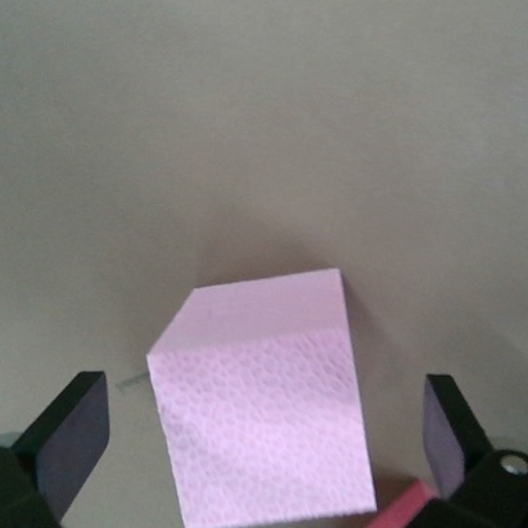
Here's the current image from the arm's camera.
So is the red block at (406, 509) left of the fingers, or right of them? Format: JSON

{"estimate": "right"}

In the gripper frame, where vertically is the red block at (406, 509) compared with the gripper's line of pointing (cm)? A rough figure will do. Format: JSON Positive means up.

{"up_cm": -7}

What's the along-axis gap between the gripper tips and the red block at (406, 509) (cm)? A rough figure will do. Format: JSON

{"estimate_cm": 5}

